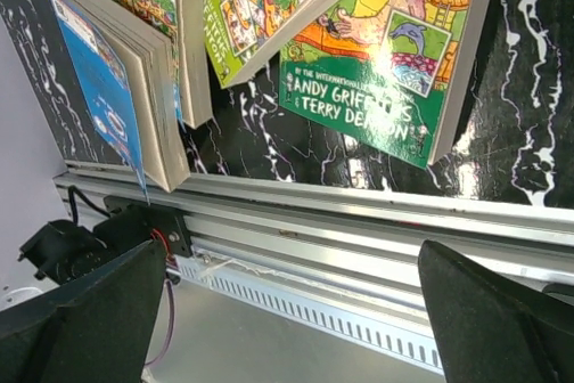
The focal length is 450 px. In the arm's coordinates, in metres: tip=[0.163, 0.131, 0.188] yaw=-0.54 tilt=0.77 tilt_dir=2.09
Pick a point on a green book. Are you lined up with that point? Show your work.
Green book: pixel (378, 70)
Going straight down, the gripper lands at: (485, 105)
Offset right in the picture ≈ -0.059 m
Offset up in the picture ≈ 0.018 m
Picture right, in the arm's axes = (cos(yaw), sin(yaw)) = (cos(-0.54), sin(-0.54)) = (0.858, -0.514)
Picture up, in the arm's axes = (-sin(yaw), cos(yaw)) = (0.514, 0.858)
Move = offset right × picture right + offset up × picture up = -0.059 × (0.858, -0.514) + 0.018 × (0.514, 0.858) = (-0.041, 0.046) m
New position = tip + move = (0.163, 0.131) + (-0.041, 0.046) = (0.122, 0.177) m
Distance to move = √((-0.041)² + 0.046²) = 0.062 m
Lined up (within 0.02 m)? 0.062 ≥ 0.02, so no
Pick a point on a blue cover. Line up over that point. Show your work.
Blue cover: pixel (98, 65)
Going straight down, the gripper lands at: (485, 105)
Offset right in the picture ≈ -0.316 m
Offset up in the picture ≈ -0.008 m (measured parallel to the ground, though from here the point appears above the landing spot)
Picture right, in the arm's axes = (cos(yaw), sin(yaw)) = (cos(-0.54), sin(-0.54)) = (0.858, -0.514)
Picture up, in the arm's axes = (-sin(yaw), cos(yaw)) = (0.514, 0.858)
Move = offset right × picture right + offset up × picture up = -0.316 × (0.858, -0.514) + (-0.008) × (0.514, 0.858) = (-0.275, 0.156) m
New position = tip + move = (0.163, 0.131) + (-0.275, 0.156) = (-0.112, 0.287) m
Distance to move = √((-0.275)² + 0.156²) = 0.316 m
Lined up to begin with (within 0.02 m)? 0.316 ≥ 0.02, so no
